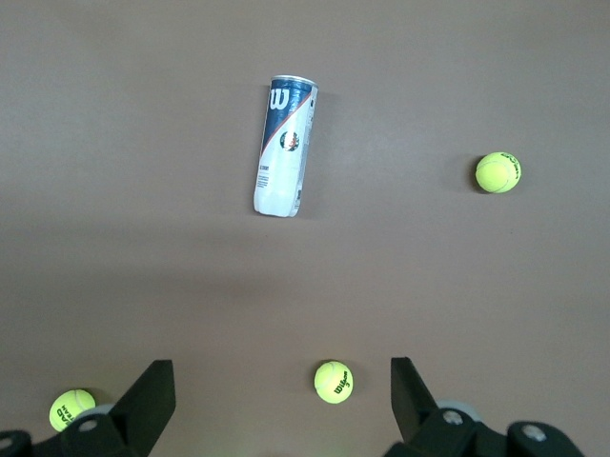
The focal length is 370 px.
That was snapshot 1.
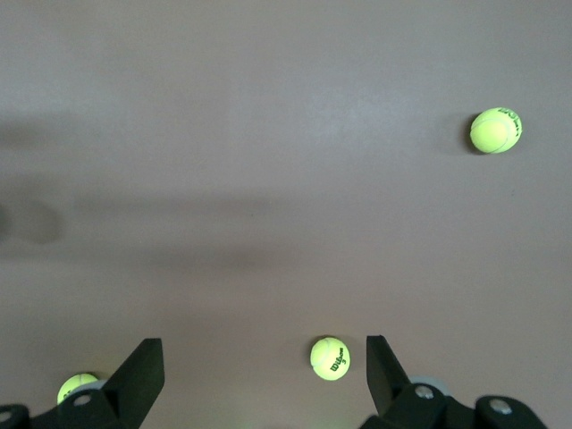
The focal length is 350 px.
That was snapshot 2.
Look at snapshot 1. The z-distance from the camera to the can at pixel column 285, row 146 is 556 mm.
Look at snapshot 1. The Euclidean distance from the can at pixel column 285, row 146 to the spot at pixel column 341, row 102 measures 137 mm.
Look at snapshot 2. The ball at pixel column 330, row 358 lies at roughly 575 mm from the camera.
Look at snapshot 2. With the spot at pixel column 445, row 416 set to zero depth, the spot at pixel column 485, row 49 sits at 425 mm.
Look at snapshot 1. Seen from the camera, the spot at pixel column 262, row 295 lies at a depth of 655 mm.
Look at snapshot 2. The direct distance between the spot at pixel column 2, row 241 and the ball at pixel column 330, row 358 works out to 611 mm.
